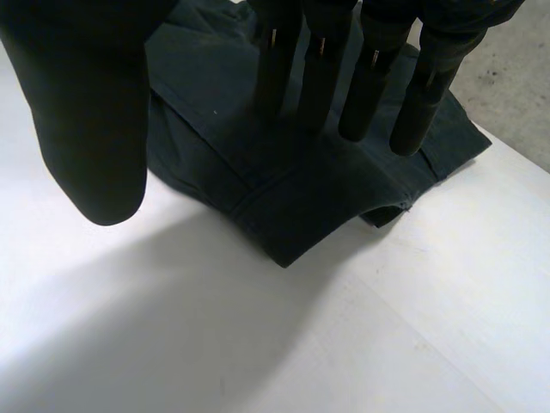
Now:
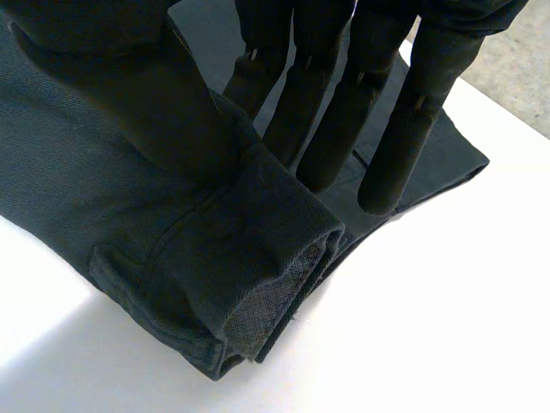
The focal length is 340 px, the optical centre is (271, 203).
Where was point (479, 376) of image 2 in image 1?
out of view
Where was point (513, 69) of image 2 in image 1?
[539, 123]
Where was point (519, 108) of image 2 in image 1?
[546, 161]
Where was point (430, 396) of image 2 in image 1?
out of view
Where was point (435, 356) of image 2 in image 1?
out of view
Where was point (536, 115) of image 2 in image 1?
out of view
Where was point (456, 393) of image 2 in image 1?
out of view
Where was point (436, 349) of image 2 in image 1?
out of view
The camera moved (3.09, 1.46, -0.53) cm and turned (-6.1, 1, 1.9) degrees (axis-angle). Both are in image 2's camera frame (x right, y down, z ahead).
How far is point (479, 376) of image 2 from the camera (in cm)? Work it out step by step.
In image 1: out of view, so can't triangulate
Depth by eye: about 18.1 cm
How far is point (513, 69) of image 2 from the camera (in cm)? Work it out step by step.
In image 1: (539, 123)
Lens distortion: small
With the camera's turn undone = (539, 123) rotated by (6.1, -1, -1.9) degrees = (535, 76)
Disparity in x = 535 - 513 = 22 px
Pixels from centre = 535 - 271 = 264 px
Depth = (focal length * move right - pixels from centre * move ahead) / disparity = (340 * 3.09 - 264 * (-0.53)) / 22 = (1050.6 - (-139.92)) / 22 = 1190.52 / 22 = 54.1 cm
